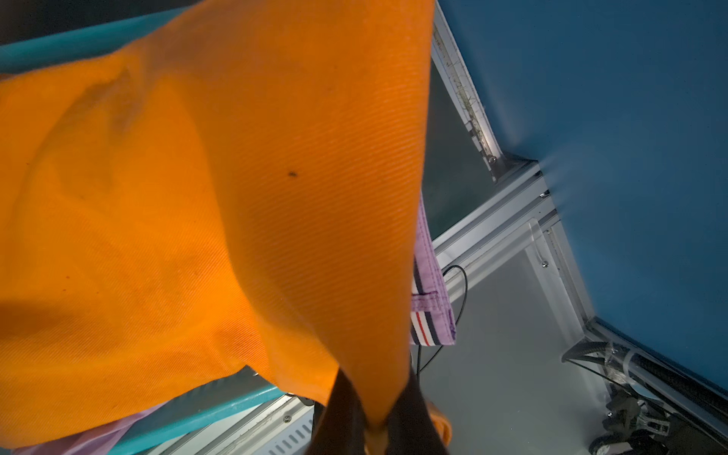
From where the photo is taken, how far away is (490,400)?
40.7 centimetres

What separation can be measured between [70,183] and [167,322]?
78mm

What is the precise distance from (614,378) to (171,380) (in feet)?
1.878

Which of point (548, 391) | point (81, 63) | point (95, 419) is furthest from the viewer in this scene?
point (548, 391)

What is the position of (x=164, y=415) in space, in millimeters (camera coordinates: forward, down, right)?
(199, 142, -155)

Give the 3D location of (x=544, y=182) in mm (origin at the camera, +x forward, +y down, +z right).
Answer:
(342, -48, 244)

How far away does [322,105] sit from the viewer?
6.6 centimetres

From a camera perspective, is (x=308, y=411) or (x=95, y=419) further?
(x=308, y=411)

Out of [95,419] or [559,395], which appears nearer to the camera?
[95,419]

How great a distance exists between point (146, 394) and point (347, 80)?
209 millimetres

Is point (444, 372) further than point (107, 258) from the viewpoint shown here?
Yes

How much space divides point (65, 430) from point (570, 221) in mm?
509

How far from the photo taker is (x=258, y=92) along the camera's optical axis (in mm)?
73

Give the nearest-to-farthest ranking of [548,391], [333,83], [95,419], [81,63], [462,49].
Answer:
[333,83], [81,63], [95,419], [462,49], [548,391]

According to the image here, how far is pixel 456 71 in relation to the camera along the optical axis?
0.336m

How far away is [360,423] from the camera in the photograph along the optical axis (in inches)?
2.47

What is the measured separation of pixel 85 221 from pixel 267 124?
0.413ft

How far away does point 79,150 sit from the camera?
0.385 feet

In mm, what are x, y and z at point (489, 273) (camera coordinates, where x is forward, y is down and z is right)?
(356, 67, 178)

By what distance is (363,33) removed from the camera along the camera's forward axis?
0.212ft

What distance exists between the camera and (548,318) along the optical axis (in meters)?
0.394

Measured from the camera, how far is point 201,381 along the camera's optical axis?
16.8 centimetres

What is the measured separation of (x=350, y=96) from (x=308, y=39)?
0.021 m
